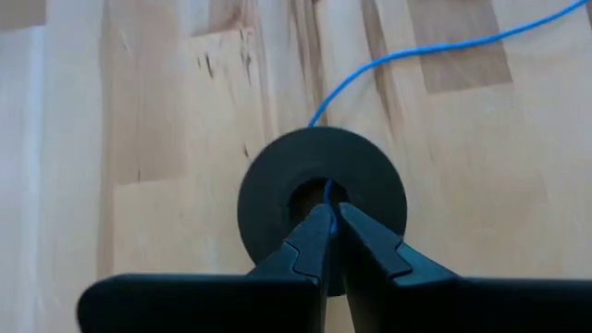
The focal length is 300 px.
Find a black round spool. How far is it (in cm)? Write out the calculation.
Position in the image: (317, 154)
Edge pixels: (238, 204), (397, 173)
Span in pixels = √((397 − 238)² + (204 − 173)²) = 162 px
Physical span ≈ 6.4 cm
Depth = focal length × physical span / span in pixels = 300 × 6.4 / 162 = 11.9 cm
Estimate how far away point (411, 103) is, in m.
0.158
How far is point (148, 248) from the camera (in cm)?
15.8
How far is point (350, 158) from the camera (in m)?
0.119
